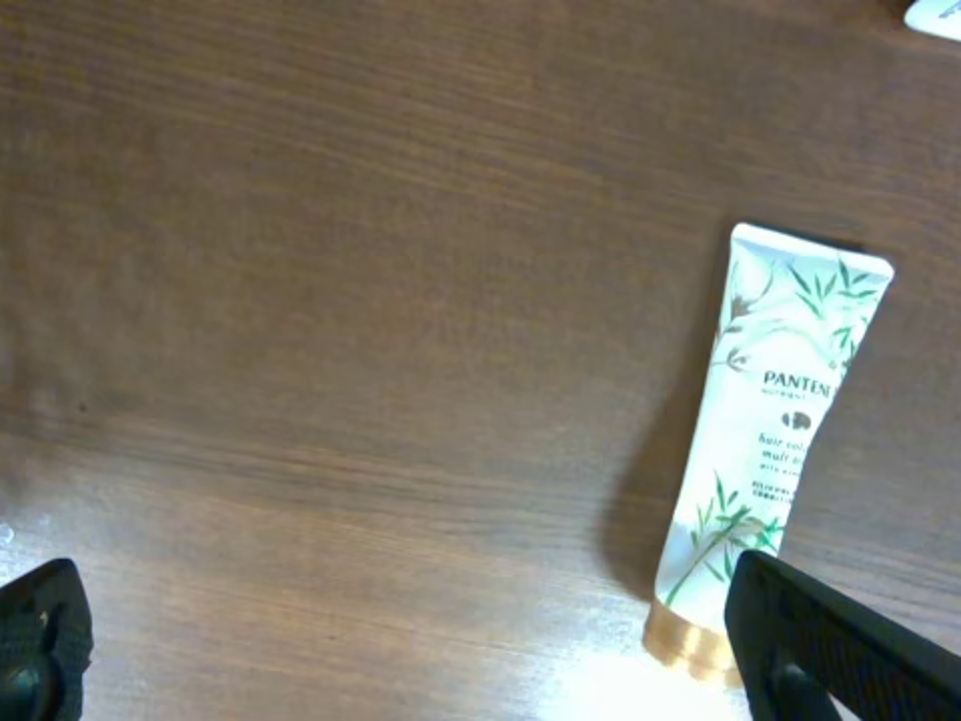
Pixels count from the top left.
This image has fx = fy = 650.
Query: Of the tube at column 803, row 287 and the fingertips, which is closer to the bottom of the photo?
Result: the fingertips
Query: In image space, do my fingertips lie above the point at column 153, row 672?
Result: yes
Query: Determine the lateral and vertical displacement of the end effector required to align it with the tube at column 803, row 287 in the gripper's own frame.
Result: right: 18.0 cm; down: 2.8 cm
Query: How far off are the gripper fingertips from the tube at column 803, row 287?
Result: 27.9 cm
